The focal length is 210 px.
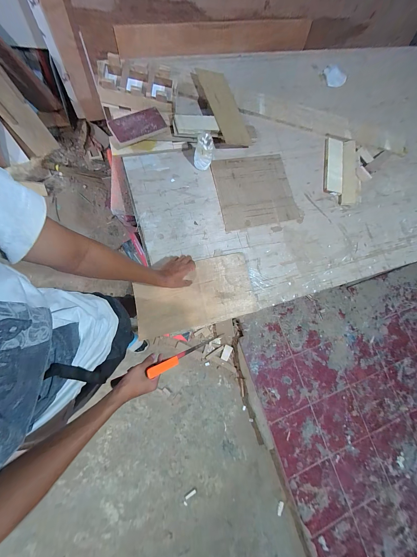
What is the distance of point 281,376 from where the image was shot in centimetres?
128.4

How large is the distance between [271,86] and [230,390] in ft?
5.322

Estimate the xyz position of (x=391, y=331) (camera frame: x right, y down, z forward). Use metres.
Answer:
(1.250, 0.366, 1.456)

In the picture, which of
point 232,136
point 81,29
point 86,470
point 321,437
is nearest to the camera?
point 232,136

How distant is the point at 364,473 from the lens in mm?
1215

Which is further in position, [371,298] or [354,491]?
[371,298]

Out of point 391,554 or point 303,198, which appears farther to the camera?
point 391,554

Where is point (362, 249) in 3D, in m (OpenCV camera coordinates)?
(0.635, -0.121, 0.883)

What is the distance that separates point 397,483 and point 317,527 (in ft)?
1.768

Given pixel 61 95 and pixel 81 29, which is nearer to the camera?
pixel 81 29

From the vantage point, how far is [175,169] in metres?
0.808

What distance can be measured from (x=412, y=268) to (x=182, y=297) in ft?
5.992

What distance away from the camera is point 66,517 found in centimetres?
104.8

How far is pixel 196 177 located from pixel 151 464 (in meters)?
1.518

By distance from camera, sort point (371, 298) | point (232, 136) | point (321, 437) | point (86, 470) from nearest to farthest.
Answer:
point (232, 136)
point (86, 470)
point (321, 437)
point (371, 298)

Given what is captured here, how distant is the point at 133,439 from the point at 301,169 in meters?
1.646

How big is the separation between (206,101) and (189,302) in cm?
82.6

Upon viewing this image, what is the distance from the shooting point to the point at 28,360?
270 mm

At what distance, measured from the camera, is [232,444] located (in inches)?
49.53

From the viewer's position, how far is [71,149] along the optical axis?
4.614ft

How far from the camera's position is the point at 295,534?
1145 mm

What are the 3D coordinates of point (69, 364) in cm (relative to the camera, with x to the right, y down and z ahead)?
(-27.1, 16.7, 39.6)

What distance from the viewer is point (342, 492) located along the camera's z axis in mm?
1160
